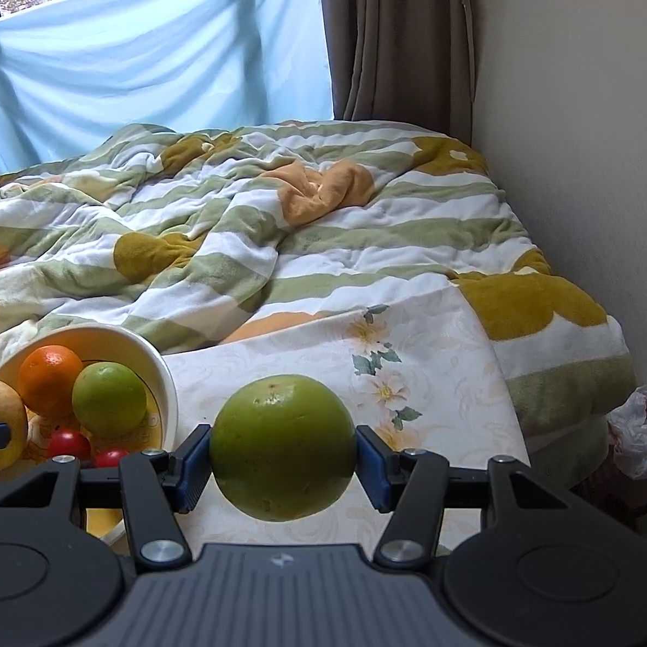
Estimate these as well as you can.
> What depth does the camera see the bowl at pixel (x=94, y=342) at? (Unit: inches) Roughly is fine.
12 in.
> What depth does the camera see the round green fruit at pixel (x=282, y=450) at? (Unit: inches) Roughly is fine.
4 in.
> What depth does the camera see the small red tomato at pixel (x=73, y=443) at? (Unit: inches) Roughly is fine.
9 in.
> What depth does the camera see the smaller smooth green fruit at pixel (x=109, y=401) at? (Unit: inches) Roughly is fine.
10 in.
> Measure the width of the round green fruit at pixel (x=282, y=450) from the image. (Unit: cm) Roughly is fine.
4 cm.
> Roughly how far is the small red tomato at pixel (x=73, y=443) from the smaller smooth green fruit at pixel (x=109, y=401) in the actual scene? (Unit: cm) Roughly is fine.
4 cm.
